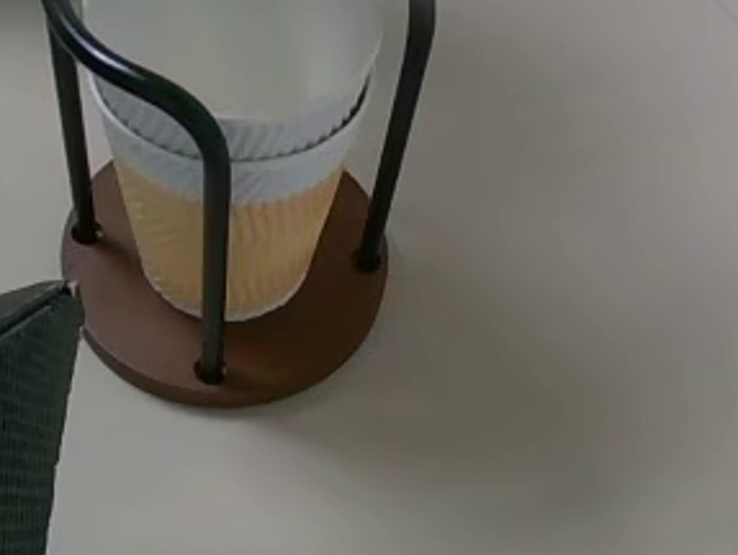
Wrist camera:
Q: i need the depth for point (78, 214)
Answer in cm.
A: around 29 cm
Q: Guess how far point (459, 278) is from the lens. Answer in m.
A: around 0.33 m
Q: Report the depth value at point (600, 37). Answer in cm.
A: around 41 cm
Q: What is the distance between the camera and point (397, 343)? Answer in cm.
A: around 32 cm
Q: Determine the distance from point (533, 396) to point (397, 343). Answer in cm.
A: around 4 cm
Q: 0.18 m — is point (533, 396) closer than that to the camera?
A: nope
